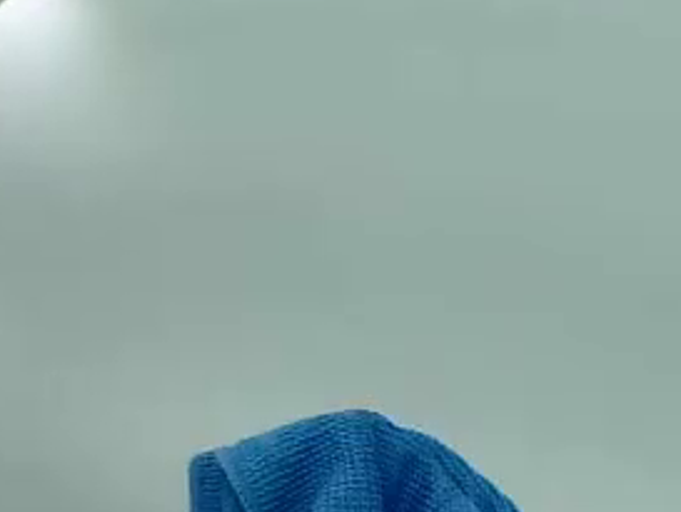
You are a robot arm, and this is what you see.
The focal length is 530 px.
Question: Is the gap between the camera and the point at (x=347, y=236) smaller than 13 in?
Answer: yes

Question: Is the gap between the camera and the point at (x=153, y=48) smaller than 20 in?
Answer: yes

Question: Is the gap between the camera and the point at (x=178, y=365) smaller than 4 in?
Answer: no

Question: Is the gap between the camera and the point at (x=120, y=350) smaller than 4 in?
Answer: no

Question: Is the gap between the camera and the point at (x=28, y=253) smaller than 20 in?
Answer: yes

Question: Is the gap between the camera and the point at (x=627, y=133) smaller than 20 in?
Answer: yes

